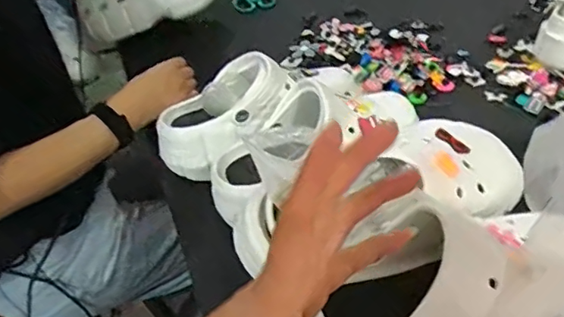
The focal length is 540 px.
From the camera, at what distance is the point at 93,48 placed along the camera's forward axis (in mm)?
1108

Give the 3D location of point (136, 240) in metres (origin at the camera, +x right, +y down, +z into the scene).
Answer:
(-0.227, 0.129, 0.846)

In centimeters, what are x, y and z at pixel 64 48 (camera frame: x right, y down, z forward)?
(-59.7, -30.2, 148.2)

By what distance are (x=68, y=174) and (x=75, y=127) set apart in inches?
2.32

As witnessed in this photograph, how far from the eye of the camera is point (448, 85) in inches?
30.34

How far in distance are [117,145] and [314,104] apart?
287 millimetres

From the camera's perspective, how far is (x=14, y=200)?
2.164ft

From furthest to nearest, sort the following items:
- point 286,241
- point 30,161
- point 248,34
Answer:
1. point 248,34
2. point 30,161
3. point 286,241

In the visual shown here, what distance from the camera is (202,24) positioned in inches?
38.55

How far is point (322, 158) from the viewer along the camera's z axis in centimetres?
23.2

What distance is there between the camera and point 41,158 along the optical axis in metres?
0.65

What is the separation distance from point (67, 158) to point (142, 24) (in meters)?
0.31

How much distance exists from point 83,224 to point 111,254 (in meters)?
0.07

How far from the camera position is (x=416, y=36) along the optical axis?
0.92m

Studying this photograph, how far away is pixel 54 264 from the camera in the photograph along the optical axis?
2.492ft

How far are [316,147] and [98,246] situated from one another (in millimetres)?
645

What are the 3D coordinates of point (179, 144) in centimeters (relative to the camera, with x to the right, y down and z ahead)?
(-11.7, -1.6, 61.7)

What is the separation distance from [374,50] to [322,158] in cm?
68.3

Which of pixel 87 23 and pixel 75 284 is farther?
pixel 87 23

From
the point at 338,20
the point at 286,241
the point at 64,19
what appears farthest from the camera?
the point at 64,19

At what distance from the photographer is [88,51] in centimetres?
112.2

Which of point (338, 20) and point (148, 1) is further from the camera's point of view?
point (338, 20)

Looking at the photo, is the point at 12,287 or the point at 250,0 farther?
the point at 250,0
